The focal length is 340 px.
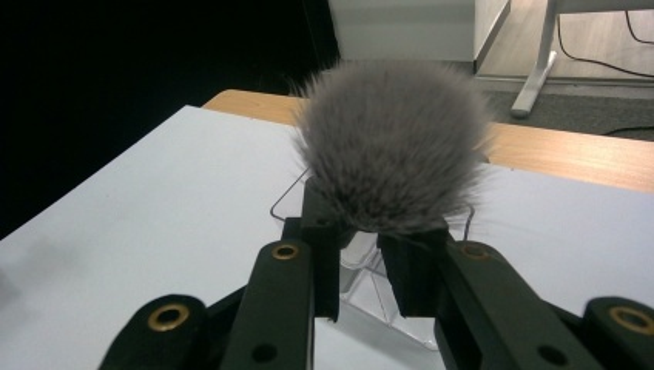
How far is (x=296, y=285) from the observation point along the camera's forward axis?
2.45 inches

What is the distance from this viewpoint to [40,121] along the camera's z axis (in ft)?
2.717

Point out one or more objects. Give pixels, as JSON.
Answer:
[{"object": "organiser", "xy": [363, 287]}]

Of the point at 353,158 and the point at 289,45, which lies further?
the point at 289,45

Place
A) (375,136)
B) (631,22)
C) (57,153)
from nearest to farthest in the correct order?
(375,136) < (57,153) < (631,22)

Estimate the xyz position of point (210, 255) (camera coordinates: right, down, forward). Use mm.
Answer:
(-127, 78, 369)

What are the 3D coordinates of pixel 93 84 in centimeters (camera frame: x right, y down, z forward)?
(-62.7, -27.1, 89.6)

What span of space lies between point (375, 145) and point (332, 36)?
202.7 centimetres

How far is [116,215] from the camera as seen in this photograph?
1.534ft

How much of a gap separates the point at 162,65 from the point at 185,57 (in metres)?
0.085

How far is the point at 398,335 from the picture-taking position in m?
0.258

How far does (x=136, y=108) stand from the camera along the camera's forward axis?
1.000m

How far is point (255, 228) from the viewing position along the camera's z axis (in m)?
0.380

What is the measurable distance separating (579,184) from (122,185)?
589 mm

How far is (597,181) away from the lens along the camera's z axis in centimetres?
33.0

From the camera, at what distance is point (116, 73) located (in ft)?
3.060

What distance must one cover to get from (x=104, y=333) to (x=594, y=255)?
447 millimetres

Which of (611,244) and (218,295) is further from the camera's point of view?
(218,295)
